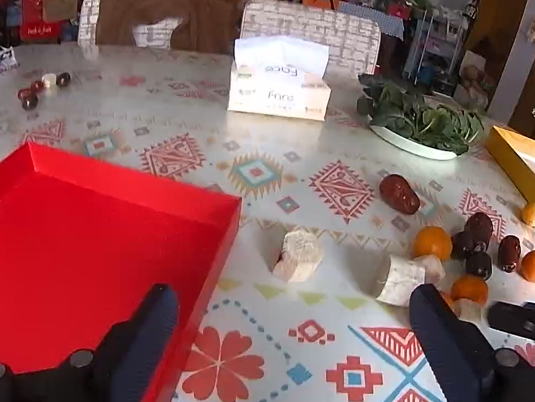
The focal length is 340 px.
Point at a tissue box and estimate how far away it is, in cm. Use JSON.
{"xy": [284, 91], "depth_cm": 43.9}
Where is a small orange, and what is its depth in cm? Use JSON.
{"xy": [431, 240], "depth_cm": 26.9}
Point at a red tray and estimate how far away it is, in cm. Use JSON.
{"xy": [56, 245], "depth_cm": 21.4}
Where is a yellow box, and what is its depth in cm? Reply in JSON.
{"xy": [507, 145], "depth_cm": 49.0}
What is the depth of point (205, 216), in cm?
26.7
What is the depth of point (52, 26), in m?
1.868
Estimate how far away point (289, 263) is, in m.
0.235
